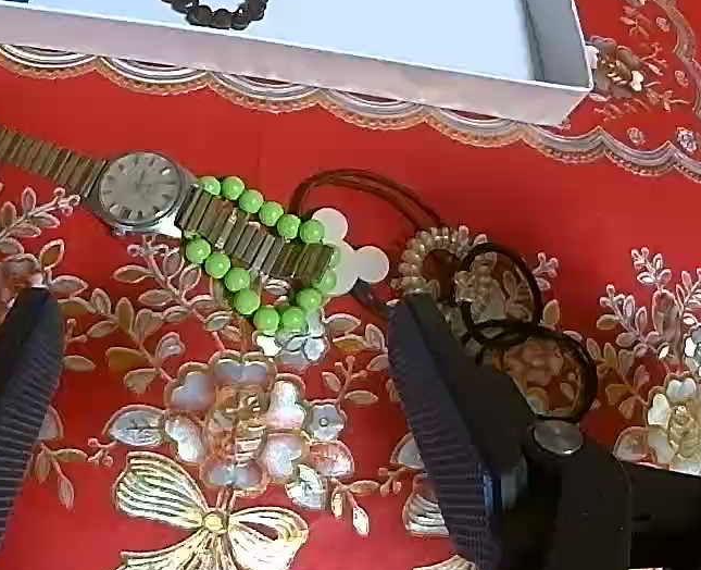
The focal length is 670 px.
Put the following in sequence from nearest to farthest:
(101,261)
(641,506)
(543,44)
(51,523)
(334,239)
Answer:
1. (641,506)
2. (51,523)
3. (101,261)
4. (334,239)
5. (543,44)

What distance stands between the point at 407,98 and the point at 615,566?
10.25 inches

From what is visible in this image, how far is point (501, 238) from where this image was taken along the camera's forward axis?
11.50 inches

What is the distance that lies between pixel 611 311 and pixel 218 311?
17.7 cm

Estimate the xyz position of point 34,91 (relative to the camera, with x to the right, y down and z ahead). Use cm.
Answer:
(-13.2, -7.9, 25.0)

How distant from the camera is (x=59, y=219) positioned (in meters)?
0.238

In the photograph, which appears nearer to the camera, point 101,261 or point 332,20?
point 101,261

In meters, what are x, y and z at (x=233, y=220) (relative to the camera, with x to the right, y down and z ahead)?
(-0.044, -0.024, 0.251)

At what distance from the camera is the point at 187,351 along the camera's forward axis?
23.7cm

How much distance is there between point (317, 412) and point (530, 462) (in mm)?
164

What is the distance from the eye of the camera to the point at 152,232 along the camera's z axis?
23.9 centimetres

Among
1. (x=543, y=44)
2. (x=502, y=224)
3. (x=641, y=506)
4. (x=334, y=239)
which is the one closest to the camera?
(x=641, y=506)

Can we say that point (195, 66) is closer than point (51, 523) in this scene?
No

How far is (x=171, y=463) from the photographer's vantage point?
223 mm

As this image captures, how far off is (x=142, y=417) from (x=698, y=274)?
0.276 metres

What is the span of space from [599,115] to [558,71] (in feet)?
0.124

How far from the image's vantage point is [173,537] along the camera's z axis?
0.705 feet

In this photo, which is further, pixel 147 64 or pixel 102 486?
pixel 147 64

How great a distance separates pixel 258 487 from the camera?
0.751ft

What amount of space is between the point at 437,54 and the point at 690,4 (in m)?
0.242

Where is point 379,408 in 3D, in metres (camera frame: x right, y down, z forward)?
(0.012, 0.047, 0.251)

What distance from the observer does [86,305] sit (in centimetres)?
23.1

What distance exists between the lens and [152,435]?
0.734ft
